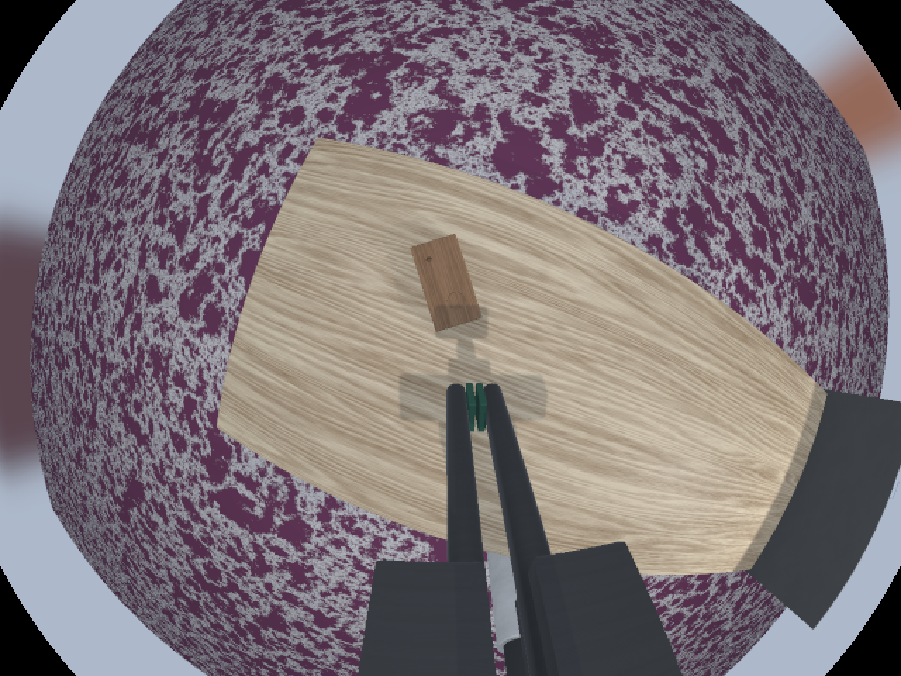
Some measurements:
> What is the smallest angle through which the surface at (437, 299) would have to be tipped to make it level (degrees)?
0
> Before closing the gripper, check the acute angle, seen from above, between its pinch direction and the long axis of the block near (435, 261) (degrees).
72
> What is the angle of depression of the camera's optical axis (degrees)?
88
